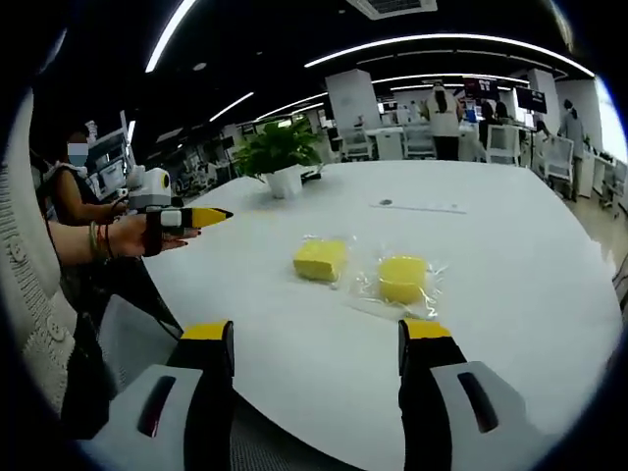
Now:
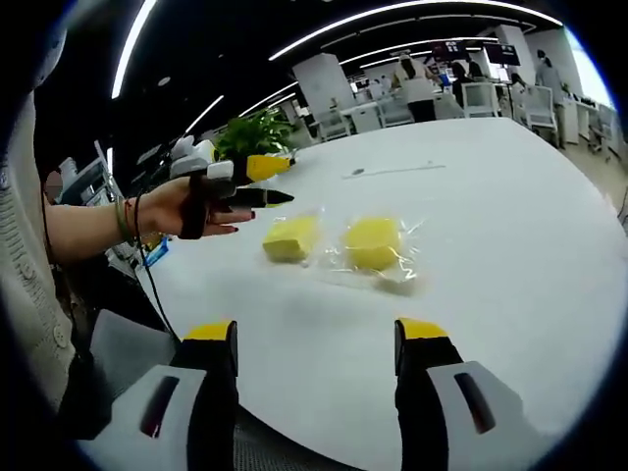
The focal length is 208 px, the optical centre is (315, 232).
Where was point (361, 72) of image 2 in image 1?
[391, 94]
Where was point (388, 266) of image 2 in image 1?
[414, 302]
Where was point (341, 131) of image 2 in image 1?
[363, 151]
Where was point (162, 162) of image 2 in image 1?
[180, 145]
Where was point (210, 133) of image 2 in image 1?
[233, 127]
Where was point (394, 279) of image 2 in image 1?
[419, 315]
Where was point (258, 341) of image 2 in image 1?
[285, 354]
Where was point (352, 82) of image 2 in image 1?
[380, 103]
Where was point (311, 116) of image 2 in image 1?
[335, 129]
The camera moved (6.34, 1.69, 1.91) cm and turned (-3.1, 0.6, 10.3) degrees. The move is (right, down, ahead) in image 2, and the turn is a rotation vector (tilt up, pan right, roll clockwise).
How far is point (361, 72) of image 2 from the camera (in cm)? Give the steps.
In image 1: (391, 94)
Lens distortion: too large to triangulate
Depth by eye ≈ 469.7 cm
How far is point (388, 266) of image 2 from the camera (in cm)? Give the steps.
In image 1: (414, 302)
Lens distortion: too large to triangulate
Depth by eye ≈ 26.6 cm
